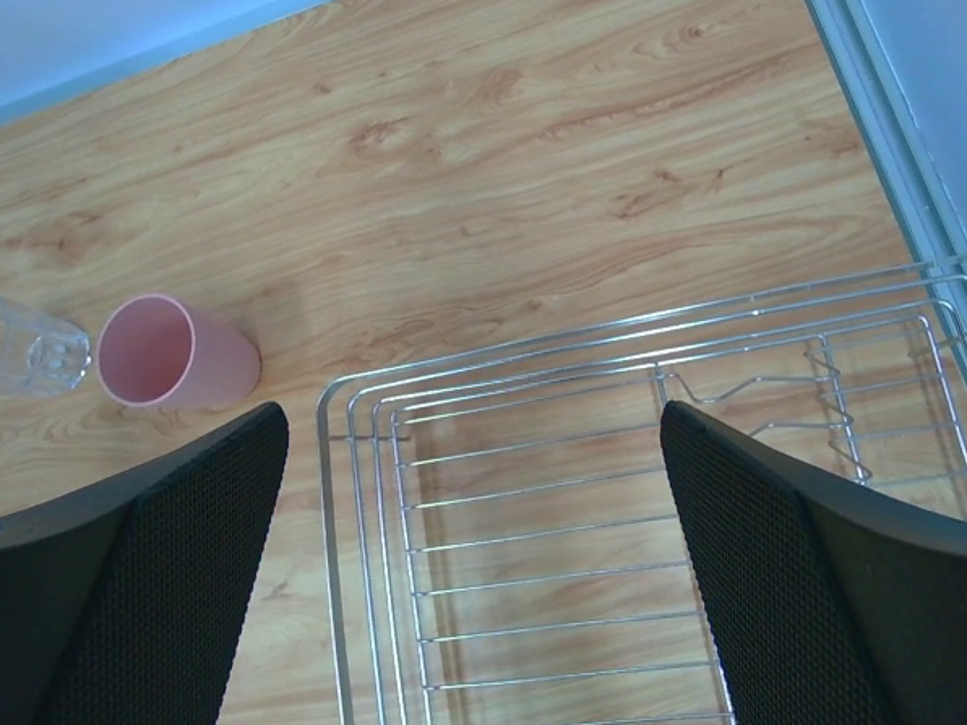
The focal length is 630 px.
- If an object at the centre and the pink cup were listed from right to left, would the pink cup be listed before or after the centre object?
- After
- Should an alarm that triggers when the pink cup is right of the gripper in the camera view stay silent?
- Yes
